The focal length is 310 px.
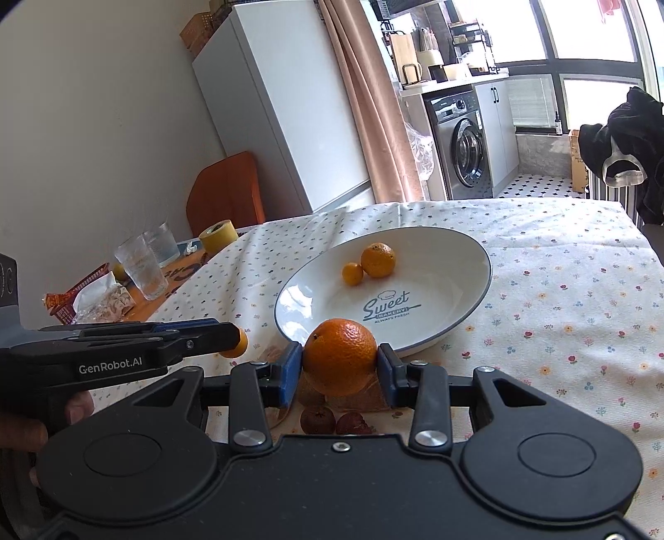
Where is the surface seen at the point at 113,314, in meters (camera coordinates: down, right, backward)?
(0.082, -0.466, -0.503)

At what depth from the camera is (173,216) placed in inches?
50.25

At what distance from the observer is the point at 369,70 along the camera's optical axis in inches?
41.84

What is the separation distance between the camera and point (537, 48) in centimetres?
160.1

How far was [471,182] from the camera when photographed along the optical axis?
1756 mm

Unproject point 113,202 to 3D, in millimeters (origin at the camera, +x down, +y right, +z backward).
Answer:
(-317, -998, -1062)

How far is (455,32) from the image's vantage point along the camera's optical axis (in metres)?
1.940

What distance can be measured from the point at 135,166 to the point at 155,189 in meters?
0.149

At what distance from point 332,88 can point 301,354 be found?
3.927 ft

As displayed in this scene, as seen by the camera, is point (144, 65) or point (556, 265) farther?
point (144, 65)

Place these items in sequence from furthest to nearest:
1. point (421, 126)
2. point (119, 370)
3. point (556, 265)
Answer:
point (421, 126) > point (556, 265) > point (119, 370)

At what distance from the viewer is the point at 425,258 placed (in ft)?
1.084

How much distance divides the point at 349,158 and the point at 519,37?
2.119 metres

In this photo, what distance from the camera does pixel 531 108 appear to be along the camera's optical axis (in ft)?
6.573

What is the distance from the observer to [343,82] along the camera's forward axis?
1.080 m

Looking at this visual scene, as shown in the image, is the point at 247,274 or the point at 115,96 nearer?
the point at 247,274

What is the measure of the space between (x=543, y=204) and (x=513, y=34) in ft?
8.377

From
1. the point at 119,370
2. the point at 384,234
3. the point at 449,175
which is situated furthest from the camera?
the point at 449,175

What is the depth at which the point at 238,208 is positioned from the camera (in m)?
1.164

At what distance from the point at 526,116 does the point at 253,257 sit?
2.713 metres

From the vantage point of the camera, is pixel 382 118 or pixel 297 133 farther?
pixel 382 118

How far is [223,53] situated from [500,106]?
202.0cm

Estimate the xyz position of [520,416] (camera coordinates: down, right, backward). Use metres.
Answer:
(0.033, 0.042, -0.058)
